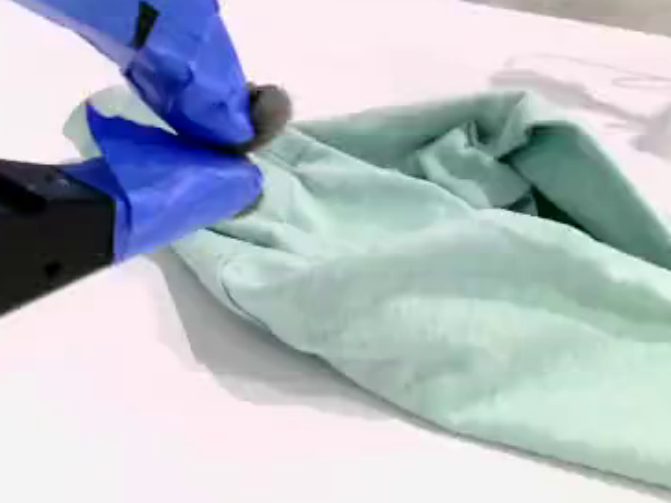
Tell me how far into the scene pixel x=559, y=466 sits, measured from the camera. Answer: The camera sees pixel x=559, y=466 at a depth of 0.182 m.
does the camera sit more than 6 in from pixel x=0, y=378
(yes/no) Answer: yes
